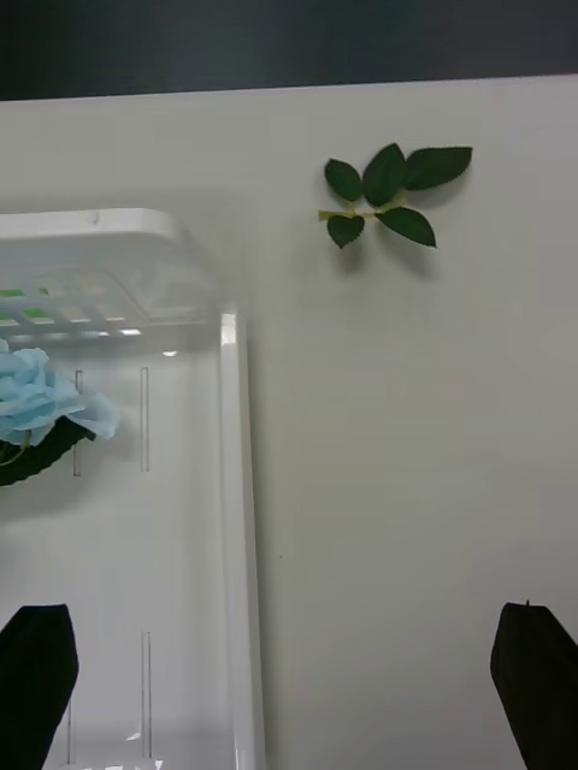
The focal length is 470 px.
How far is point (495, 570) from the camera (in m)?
0.327
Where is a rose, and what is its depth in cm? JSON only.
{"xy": [30, 397], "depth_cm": 27.6}
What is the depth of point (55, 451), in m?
0.290
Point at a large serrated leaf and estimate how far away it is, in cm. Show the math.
Location: (430, 166)
Endpoints: (406, 170), (468, 167)
Span in pixels = √((468 - 406)² + (170 - 167)²) = 62 px
Actual span ≈ 5.2 cm
Depth = focal length × actual span / span in pixels = 470 × 5.2 / 62 = 39.4 cm
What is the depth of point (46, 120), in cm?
38.9
